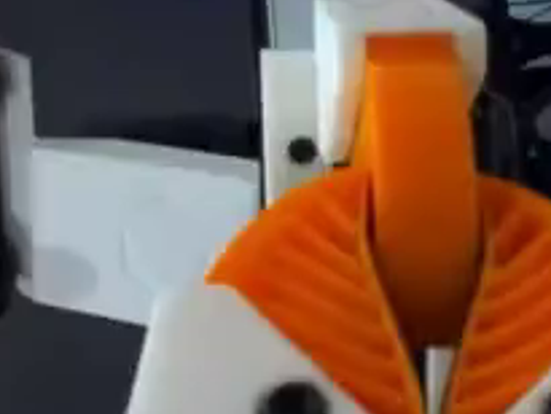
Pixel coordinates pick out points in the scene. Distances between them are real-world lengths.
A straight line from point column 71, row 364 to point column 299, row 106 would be 2.18 m long.
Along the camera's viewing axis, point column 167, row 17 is 3.16 m out.
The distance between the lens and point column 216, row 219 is 0.30 m.
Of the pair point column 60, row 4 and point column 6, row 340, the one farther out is point column 60, row 4.
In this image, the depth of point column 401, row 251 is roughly 0.17 m.
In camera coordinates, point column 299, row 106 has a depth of 0.27 m.
